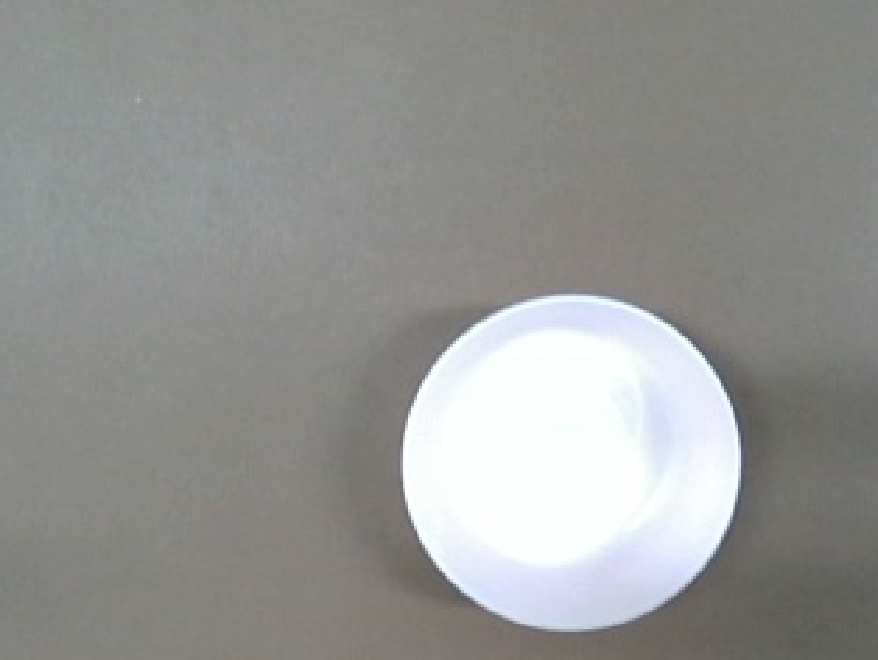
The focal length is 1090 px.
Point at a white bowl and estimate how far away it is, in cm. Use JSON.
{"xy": [569, 434], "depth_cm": 41.7}
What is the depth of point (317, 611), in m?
0.432
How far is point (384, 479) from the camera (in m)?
0.427
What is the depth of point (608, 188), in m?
0.412
